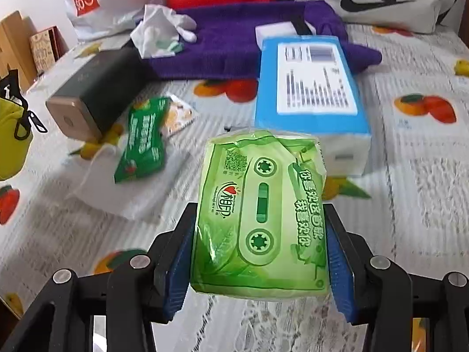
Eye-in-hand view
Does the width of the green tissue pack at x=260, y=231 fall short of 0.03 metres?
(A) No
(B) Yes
(A) No
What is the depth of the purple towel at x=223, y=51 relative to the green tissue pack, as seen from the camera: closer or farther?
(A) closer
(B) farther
(B) farther
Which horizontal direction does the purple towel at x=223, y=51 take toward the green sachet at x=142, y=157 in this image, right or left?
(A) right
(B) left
(B) left
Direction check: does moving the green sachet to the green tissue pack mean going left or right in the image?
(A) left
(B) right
(B) right
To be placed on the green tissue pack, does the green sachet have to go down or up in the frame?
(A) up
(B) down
(B) down
